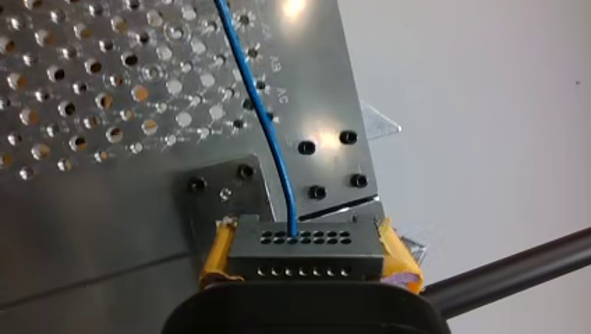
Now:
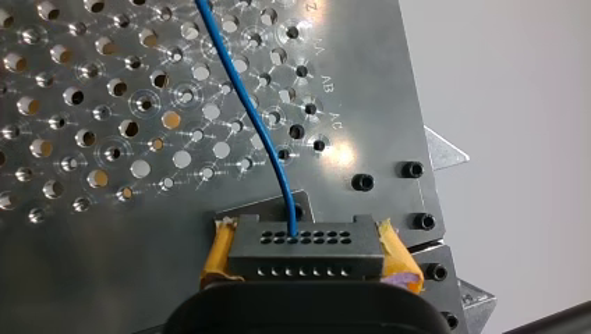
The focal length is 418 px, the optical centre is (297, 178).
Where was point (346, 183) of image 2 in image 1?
[292, 147]
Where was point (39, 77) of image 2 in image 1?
[27, 57]
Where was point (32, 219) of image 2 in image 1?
[23, 176]
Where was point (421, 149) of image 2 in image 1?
[357, 121]
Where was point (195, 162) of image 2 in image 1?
[161, 129]
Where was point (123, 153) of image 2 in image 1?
[99, 122]
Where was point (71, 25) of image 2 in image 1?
[53, 13]
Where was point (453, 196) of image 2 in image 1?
[390, 163]
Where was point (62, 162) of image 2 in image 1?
[47, 128]
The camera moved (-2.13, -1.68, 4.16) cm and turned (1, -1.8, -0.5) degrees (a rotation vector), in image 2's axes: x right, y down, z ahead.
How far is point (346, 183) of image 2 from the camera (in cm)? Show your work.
In image 1: (292, 147)
Lens distortion: small
Corrected for the turn = (292, 147) rotated by (-1, 1.8, 0.5) degrees = (305, 154)
Shift in x = 305 - 346 = -41 px
Pixels from centre = 305 - 297 = 8 px
Depth = (focal length * move right - pixels from centre * move ahead) / shift = (418 * (-2.13) - 8 * 4.16) / (-41) = (-890.34 - 33.28) / (-41) = -923.62 / (-41) = 22.5 cm
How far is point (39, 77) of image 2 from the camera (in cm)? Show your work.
In image 1: (27, 57)
Lens distortion: small
Corrected for the turn = (27, 57) rotated by (-1, 1.8, 0.5) degrees = (47, 65)
Shift in y = 65 - 77 = -12 px
Pixels from centre = 65 - 178 = -113 px
Depth = (focal length * move down - pixels from centre * move ahead) / shift = (418 * (-1.68) - (-113) * 4.16) / (-12) = (-702.24 - (-470.08)) / (-12) = -232.16 / (-12) = 19.3 cm
